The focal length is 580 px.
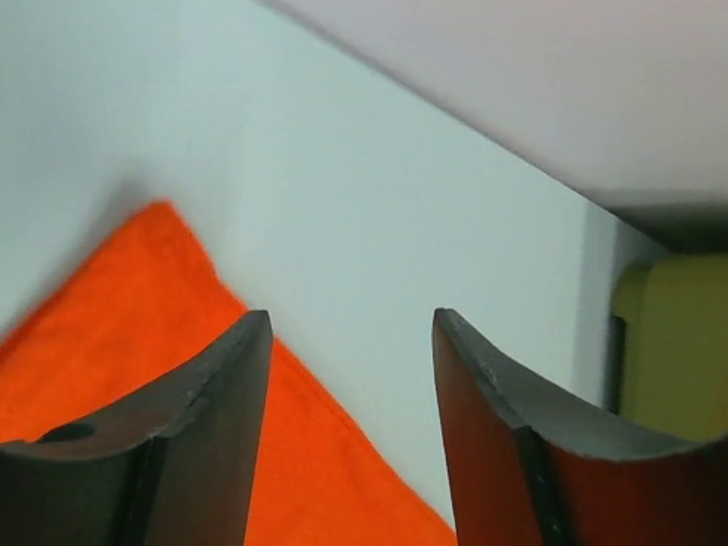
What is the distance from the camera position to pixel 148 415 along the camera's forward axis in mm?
83

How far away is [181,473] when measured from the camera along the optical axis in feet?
0.246

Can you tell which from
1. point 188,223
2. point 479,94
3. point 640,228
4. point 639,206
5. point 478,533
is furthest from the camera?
point 640,228

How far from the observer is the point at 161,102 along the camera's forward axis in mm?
195

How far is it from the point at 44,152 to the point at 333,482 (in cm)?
17.5

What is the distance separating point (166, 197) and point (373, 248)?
4.07 inches

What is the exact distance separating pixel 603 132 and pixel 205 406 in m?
0.290

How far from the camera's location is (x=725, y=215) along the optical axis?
1.441 ft

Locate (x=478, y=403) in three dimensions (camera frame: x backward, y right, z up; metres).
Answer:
(-0.097, 0.019, -0.021)

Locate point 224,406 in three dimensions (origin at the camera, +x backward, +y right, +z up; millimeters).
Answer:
(-97, -23, -22)

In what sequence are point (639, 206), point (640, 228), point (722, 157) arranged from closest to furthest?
1. point (722, 157)
2. point (639, 206)
3. point (640, 228)

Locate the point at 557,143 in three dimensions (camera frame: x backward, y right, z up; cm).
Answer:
(-33.5, 11.1, 7.5)

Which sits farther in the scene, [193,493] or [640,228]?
[640,228]

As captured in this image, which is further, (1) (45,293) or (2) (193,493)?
(1) (45,293)

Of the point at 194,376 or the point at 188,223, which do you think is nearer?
the point at 194,376

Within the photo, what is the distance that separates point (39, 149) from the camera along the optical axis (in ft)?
0.553

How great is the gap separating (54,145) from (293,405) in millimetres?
132

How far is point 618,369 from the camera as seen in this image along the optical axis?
18.92 inches

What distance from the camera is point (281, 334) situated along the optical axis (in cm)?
23.5

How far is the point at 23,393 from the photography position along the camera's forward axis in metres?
0.169

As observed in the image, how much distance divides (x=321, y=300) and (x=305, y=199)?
4.4 centimetres

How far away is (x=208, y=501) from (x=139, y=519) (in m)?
0.029

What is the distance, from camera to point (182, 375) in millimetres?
100
